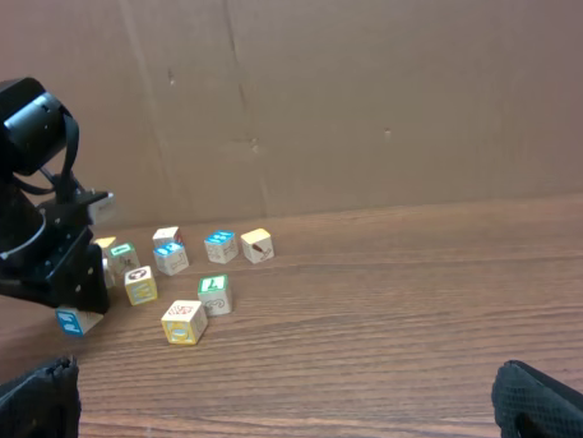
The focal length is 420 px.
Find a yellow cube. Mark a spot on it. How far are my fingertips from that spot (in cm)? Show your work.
Where the fingertips would meet: at (295, 380), depth ≈ 9.5 cm
Yellow cube: at (139, 281), depth ≈ 47.1 cm
Ahead = object depth - fingertip depth = 47.1 - 9.5 = 37.6 cm
Right of the fingertips ≈ -17.8 cm
Down from the fingertips ≈ 2.6 cm
Total distance = √(ahead² + right² + down²) = √(37.6² + (-17.8)² + 2.6²) = 41.7 cm
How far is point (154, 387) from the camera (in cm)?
35.6
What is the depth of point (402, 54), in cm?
53.1
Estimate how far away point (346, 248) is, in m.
0.53
